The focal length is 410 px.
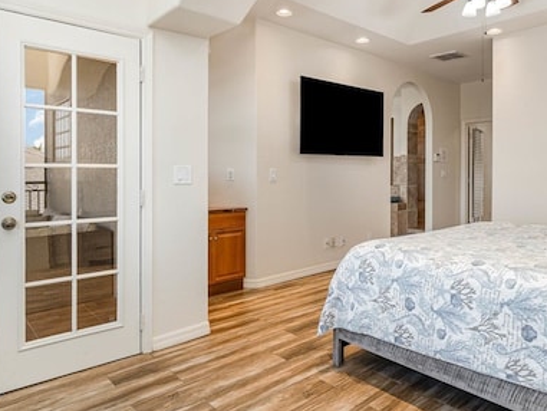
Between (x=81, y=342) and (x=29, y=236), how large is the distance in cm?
69

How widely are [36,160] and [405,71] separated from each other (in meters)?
4.69

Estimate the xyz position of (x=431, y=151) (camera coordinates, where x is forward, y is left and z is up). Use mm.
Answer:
(6240, -2497, 856)

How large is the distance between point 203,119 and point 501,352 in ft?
7.34

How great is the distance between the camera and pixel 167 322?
9.40 ft

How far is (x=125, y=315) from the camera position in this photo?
2.71 meters

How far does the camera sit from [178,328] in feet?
9.57

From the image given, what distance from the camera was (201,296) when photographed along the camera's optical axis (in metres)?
3.01

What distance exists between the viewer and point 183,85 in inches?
109

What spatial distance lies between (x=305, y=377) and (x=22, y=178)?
6.25 ft

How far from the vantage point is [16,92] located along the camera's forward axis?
7.44ft

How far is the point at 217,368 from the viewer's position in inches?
100

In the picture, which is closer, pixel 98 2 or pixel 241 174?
pixel 98 2

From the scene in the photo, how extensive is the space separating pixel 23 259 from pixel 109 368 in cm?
81

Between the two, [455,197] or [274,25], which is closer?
[274,25]

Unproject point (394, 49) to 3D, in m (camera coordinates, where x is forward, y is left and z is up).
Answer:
(4.69, -1.45, 1.87)

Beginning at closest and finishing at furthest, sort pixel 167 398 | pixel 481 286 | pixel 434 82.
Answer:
pixel 481 286 < pixel 167 398 < pixel 434 82

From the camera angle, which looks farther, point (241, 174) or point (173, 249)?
point (241, 174)

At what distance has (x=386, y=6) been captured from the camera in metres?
4.06

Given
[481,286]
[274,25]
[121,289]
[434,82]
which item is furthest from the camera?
[434,82]

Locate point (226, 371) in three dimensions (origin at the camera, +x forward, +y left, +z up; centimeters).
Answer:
(251, 27, -96)

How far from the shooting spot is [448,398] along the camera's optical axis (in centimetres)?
217

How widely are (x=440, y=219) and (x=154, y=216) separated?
510 cm
